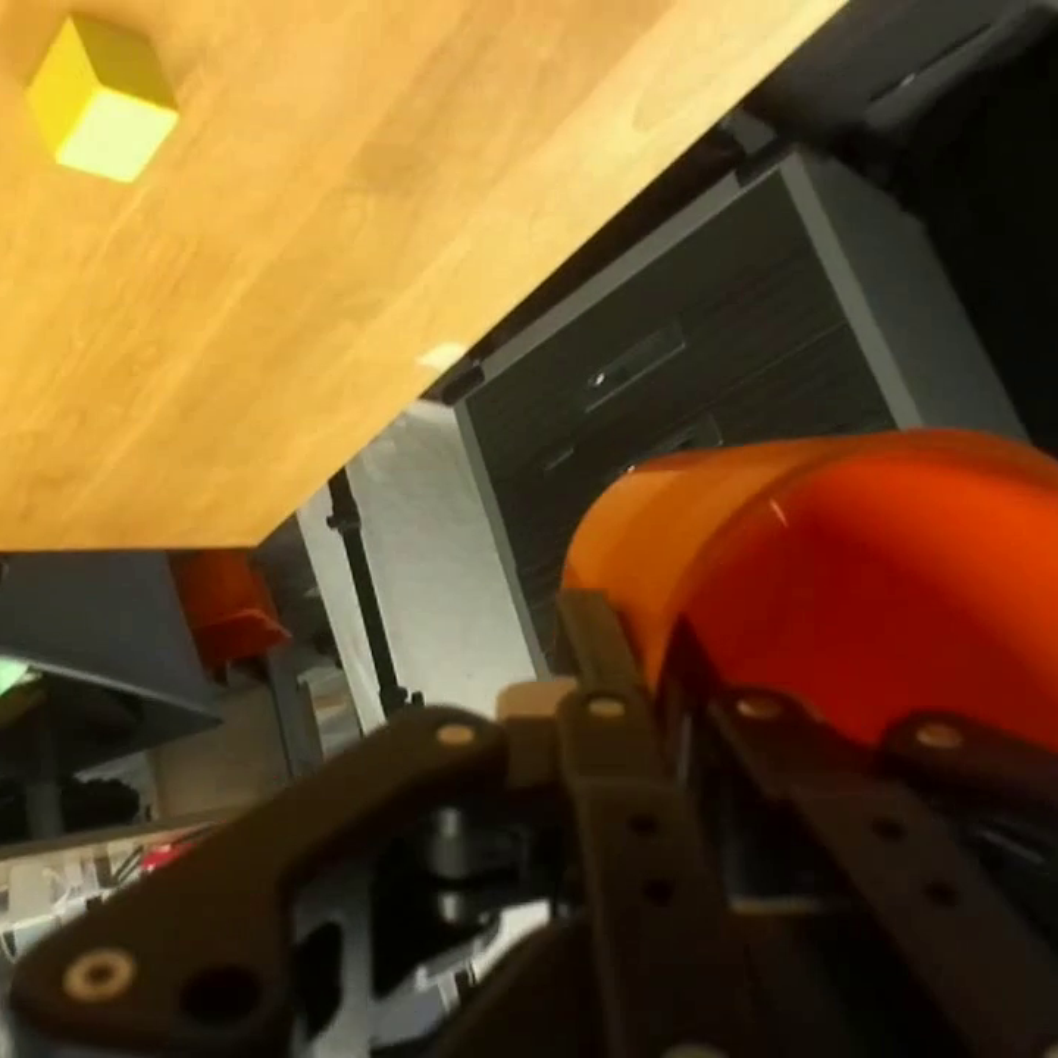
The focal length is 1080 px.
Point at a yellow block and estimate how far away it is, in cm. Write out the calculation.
Pixel: (103, 108)
Edges: (41, 66), (165, 135)
Apparent span = sqrt((165 - 41)^2 + (135 - 66)^2) = 142 px
Physical span ≈ 4.4 cm
Distance from the camera = focal length * physical span / apparent span = 1080 * 4.4 / 142 = 33.5 cm
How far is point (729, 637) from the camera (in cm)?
20.8
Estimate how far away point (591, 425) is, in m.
1.814
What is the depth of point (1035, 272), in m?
1.751
